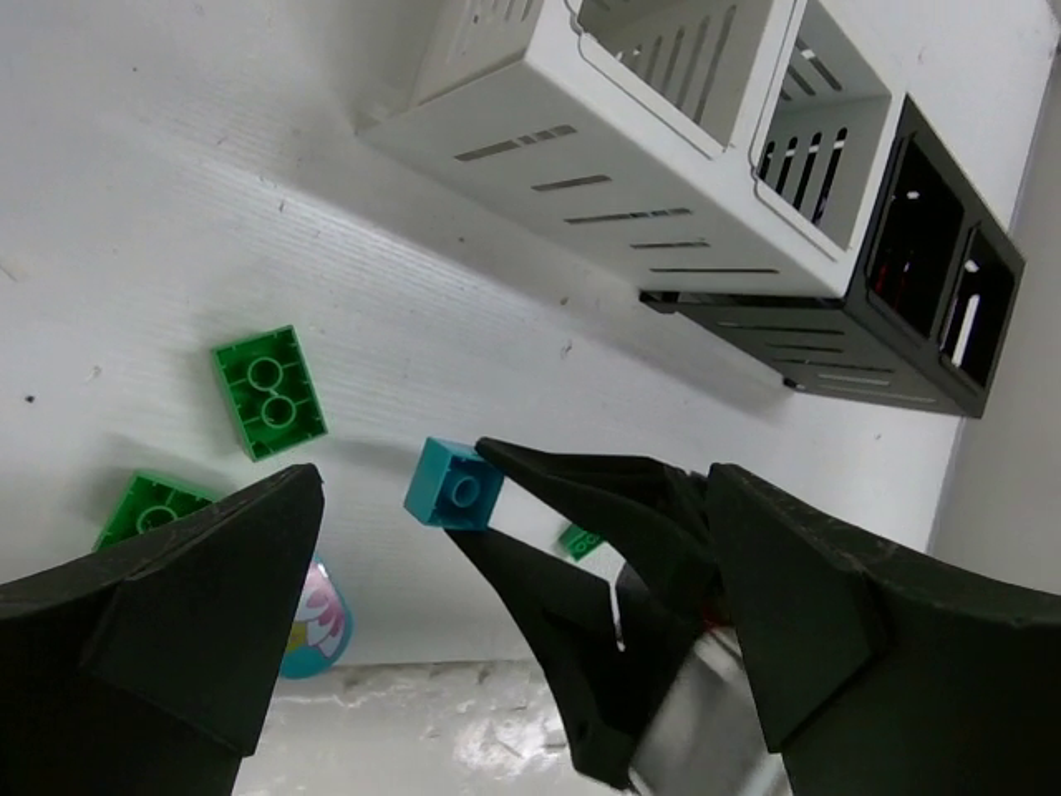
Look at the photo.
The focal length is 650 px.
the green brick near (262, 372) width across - 0.032 meters.
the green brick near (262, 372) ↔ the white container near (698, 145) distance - 0.183 meters.
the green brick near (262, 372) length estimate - 0.046 meters.
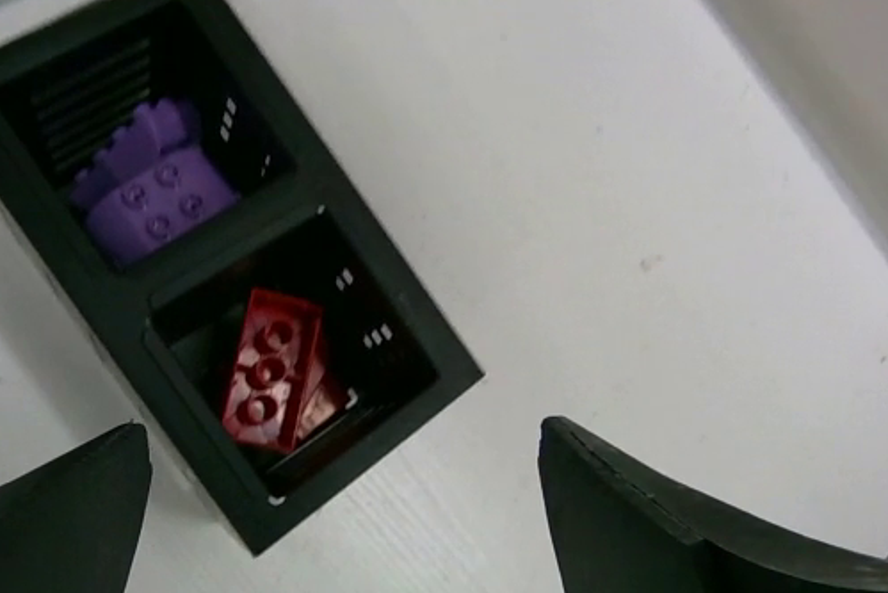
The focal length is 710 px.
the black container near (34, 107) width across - 0.104 meters.
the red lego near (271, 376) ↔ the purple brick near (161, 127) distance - 0.112 meters.
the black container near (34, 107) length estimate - 0.185 meters.
